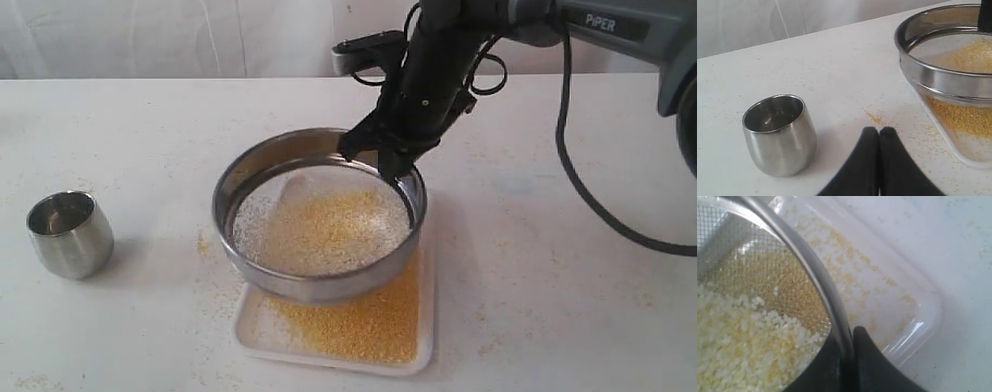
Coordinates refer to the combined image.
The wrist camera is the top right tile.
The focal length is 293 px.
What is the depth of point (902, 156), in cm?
9.1
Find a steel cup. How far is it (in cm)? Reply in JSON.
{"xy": [780, 133], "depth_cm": 30.7}
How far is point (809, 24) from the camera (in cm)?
78.9
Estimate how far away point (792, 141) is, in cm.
31.7
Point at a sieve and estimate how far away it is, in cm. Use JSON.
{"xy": [977, 80], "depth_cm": 33.0}
